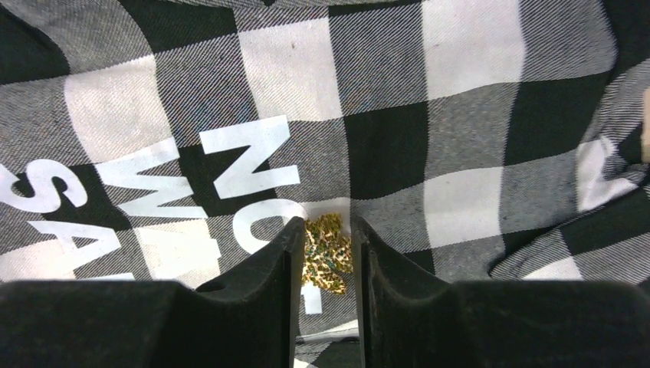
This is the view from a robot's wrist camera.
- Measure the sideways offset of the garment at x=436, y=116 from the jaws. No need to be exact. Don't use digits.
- Four centimetres to the right
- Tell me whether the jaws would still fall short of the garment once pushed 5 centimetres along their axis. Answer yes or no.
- No
